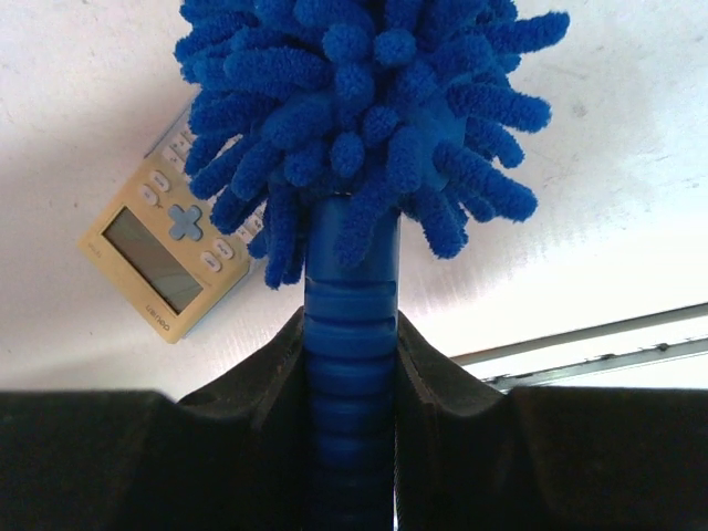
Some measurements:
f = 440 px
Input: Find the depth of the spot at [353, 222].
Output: Measured from the camera, the spot at [353, 222] is 10.1 centimetres away.
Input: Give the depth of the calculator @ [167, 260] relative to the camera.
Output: In camera coordinates, the calculator @ [167, 260] has a depth of 22.6 centimetres.
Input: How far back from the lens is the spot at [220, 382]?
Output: From where the picture was taken, the spot at [220, 382] is about 8.5 centimetres away.
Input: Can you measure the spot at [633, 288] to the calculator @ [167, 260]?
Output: Measured in 3D, the distance from the spot at [633, 288] to the calculator @ [167, 260] is 23.2 centimetres.
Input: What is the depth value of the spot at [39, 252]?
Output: The range from the camera to the spot at [39, 252] is 25.5 centimetres.
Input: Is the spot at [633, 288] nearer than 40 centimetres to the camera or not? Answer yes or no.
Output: yes
